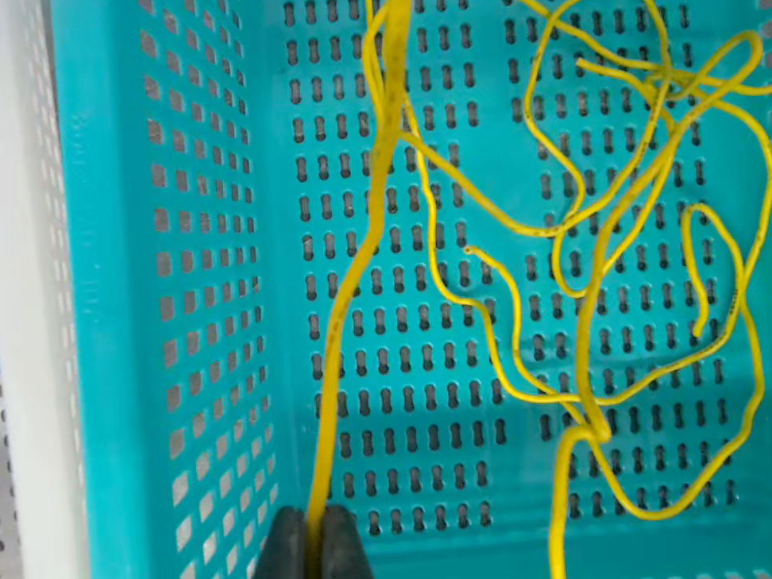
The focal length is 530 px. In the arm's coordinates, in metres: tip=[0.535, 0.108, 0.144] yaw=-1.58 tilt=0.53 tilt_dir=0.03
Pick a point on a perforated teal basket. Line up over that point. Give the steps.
Perforated teal basket: at (148, 187)
Where the gripper would land: (303, 537)
Gap right in the picture ≈ -0.038 m
Gap up in the picture ≈ 0.063 m
Picture right, in the arm's axes = (cos(yaw), sin(yaw)) = (cos(-1.58), sin(-1.58)) = (-0.009, -1.000)
Picture up, in the arm's axes = (-sin(yaw), cos(yaw)) = (1.000, -0.009)
Move = gap right × picture right + gap up × picture up = -0.038 × (-0.009, -1.000) + 0.063 × (1.000, -0.009) = (0.063, 0.037) m
New position = tip + move = (0.535, 0.108) + (0.063, 0.037) = (0.598, 0.145) m
Length of the move = √(0.063² + 0.037²) = 0.073 m
Lined up before moving (within 0.02 m)? 0.073 ≥ 0.02, so no
